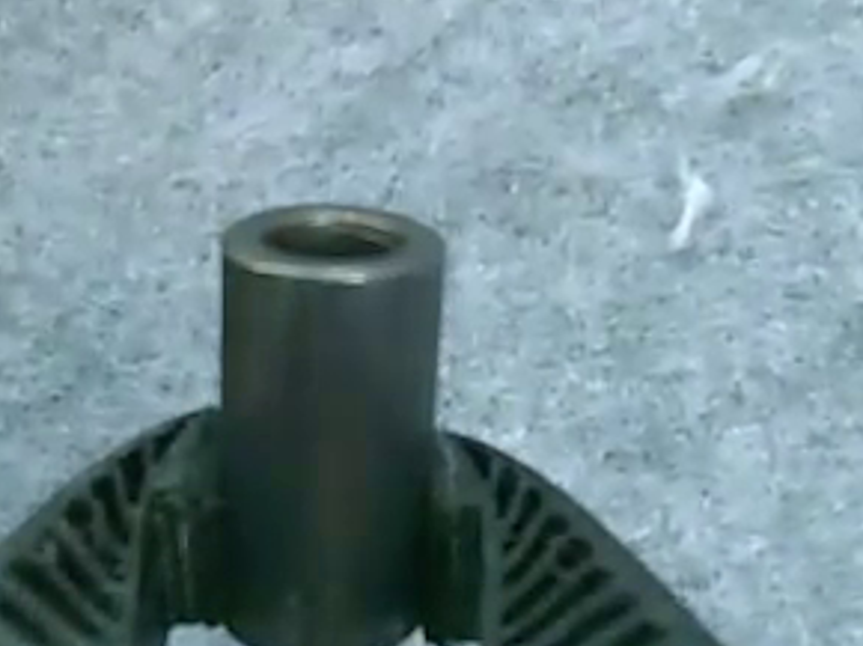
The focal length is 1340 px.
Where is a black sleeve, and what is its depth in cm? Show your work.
Position in the image: (331, 385)
Opposite edges: (232, 432), (440, 434)
Size in the image = sqrt((440 - 232)**2 + (434 - 432)**2) = 208 px
Real size ~ 1.8 cm
Distance = focal length * real size / size in the image = 1340 * 1.8 / 208 = 11.6 cm
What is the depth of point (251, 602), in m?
0.113
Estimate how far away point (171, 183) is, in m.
0.199
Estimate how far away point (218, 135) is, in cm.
20.0
